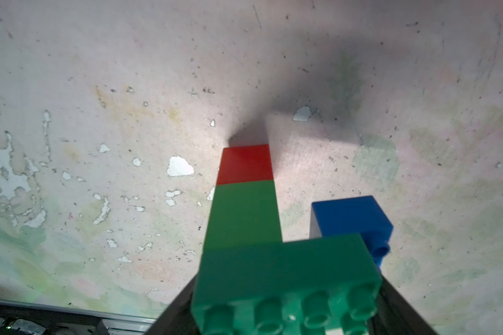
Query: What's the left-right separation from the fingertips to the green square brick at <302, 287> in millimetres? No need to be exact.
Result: 6 millimeters right
